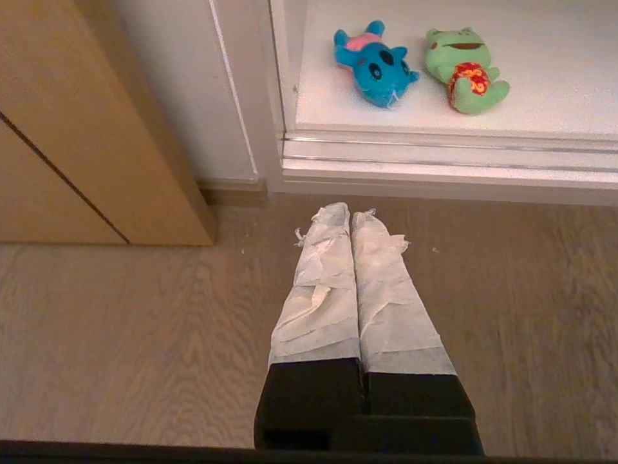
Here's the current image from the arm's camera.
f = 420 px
Tell me how far into the scene the spot at pixel 494,229 sits, measured from the camera. Measure in inches.

32.0

Which of these is closer to the viewer: the spot at pixel 179,118 or the spot at pixel 309,141?

spot at pixel 179,118

What's the distance between the spot at pixel 33,365 and the spot at pixel 179,118 in inches?

19.7

Distance from camera: which is greater, the spot at pixel 524,95 or the spot at pixel 110,81?

spot at pixel 524,95

